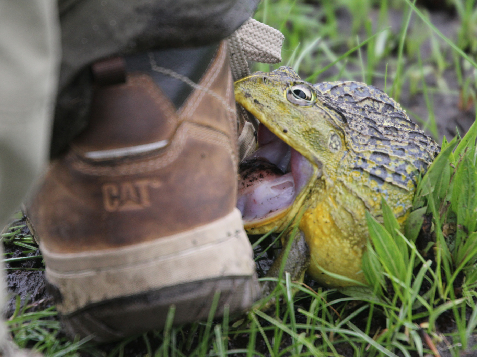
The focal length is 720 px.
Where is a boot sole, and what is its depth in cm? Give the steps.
Location: (153, 281)
Opposite edges: (56, 297), (253, 260)
Size in the image = sqrt((253 - 56)^2 + (297 - 260)^2) = 200 px
Physical size ≈ 8.1 cm
Distance = focal length * physical size / size in the image = 720 * 8.1 / 200 = 29.2 cm
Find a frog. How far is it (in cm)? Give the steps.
Location: (326, 170)
Opposite edges: (323, 284), (328, 83)
Size in the image = sqrt((328 - 323)^2 + (284 - 83)^2) = 201 px
Physical size ≈ 10.0 cm
Distance = focal length * physical size / size in the image = 720 * 10.0 / 201 = 35.8 cm
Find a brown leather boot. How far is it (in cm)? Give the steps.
Location: (147, 206)
Opposite edges: (118, 337), (220, 44)
Size in the image = sqrt((220 - 118)^2 + (337 - 44)^2) = 310 px
Physical size ≈ 12.6 cm
Distance = focal length * physical size / size in the image = 720 * 12.6 / 310 = 29.3 cm
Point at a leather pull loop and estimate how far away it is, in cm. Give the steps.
Location: (109, 71)
Opposite edges: (93, 75), (125, 68)
Size in the image = sqrt((125 - 93)^2 + (75 - 68)^2) = 33 px
Physical size ≈ 1.3 cm
Distance = focal length * physical size / size in the image = 720 * 1.3 / 33 = 28.4 cm
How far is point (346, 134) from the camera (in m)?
0.356
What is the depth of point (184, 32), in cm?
28.1
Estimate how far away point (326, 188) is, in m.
0.349
